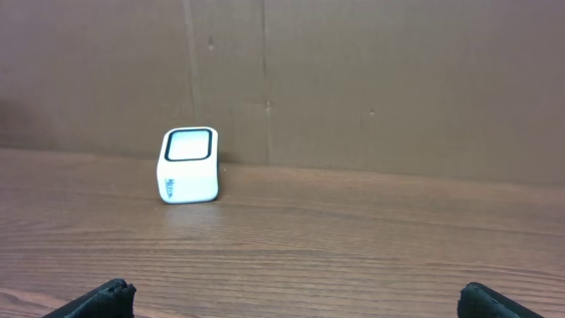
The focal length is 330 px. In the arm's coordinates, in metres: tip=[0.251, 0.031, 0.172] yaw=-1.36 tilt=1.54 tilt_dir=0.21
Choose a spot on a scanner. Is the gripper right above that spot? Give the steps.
Scanner: at (190, 165)
Where the gripper would land: below the image
Gap right in the image ≈ -0.177 m
Gap up in the image ≈ 0.391 m
Image right, in the arm's axes = (cos(yaw), sin(yaw)) = (cos(-1.36), sin(-1.36)) = (0.209, -0.978)
Image up, in the arm's axes = (-sin(yaw), cos(yaw)) = (0.978, 0.209)
Move = gap right × image right + gap up × image up = -0.177 × (0.209, -0.978) + 0.391 × (0.978, 0.209) = (0.345, 0.255) m
New position = tip + move = (0.251, 0.031) + (0.345, 0.255) = (0.596, 0.286) m
Length of the move = √(0.345² + 0.255²) = 0.429 m
Lined up (within 0.02 m)? 0.429 ≥ 0.02, so no
